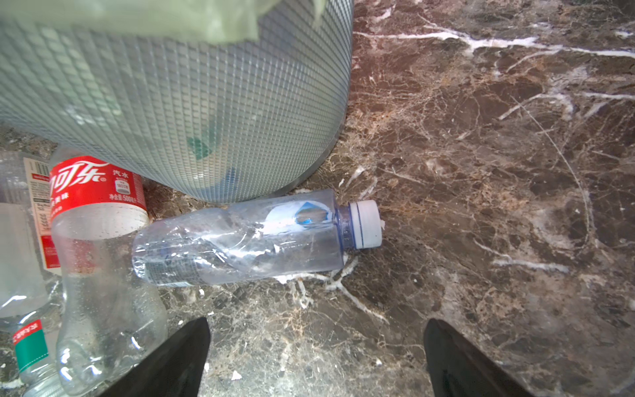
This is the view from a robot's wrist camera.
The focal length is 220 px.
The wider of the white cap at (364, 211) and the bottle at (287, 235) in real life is the bottle.
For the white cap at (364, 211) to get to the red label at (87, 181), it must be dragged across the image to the left.
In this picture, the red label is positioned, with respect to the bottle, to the left.
